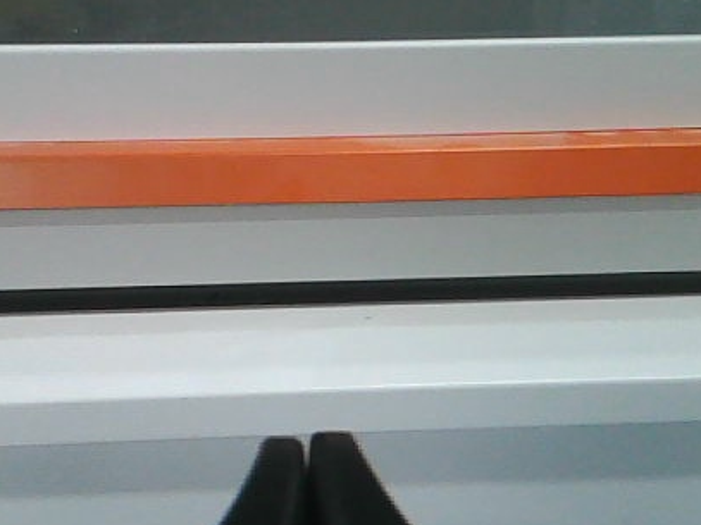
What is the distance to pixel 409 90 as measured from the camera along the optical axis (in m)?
0.336

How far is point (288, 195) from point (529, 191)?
94 millimetres

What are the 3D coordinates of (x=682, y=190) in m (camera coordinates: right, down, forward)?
(0.129, -0.028, 0.341)

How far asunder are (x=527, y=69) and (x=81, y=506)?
243 mm

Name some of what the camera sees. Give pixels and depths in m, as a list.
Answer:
- flat white ledge [328,369]: 0.318 m

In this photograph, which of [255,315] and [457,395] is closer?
[457,395]

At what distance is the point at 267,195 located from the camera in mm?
325

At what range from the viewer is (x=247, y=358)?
323mm

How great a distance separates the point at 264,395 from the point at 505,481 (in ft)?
0.350

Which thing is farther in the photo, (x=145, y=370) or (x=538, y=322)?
(x=538, y=322)

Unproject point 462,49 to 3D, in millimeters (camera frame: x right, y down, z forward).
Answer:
(43, -82, 333)

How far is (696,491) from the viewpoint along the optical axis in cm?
35.2

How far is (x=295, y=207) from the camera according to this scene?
1.091 feet

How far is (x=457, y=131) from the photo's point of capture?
13.57 inches

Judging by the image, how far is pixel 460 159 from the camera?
1.073 feet

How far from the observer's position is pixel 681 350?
34.0 centimetres

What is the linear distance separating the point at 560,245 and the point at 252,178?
13.3cm
